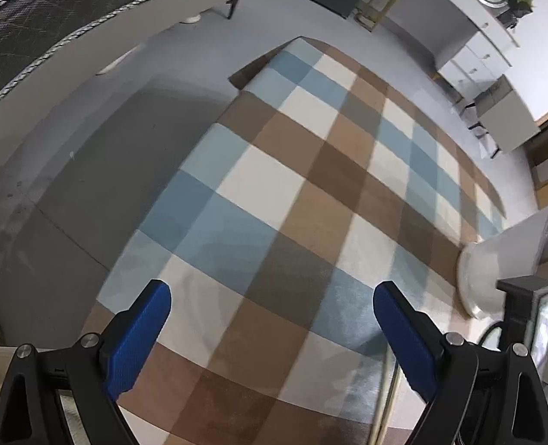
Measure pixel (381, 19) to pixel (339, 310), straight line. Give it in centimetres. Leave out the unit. 207.4
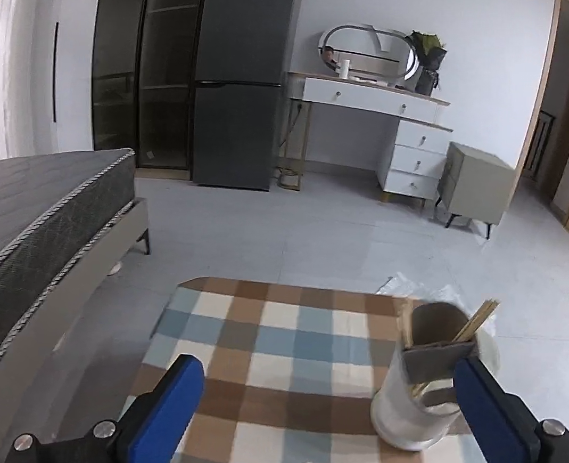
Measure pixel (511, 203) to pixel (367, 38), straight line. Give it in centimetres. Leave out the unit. 195.4
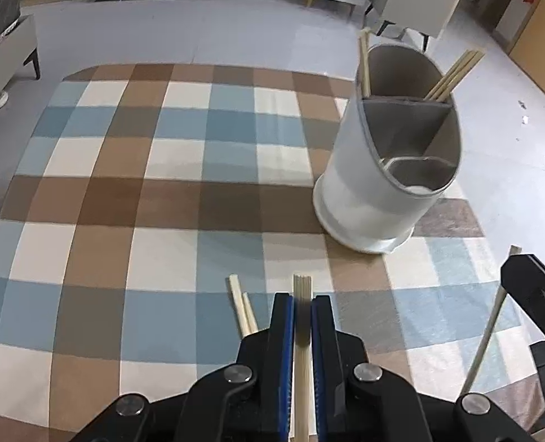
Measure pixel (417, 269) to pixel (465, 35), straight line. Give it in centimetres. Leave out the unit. 284.6
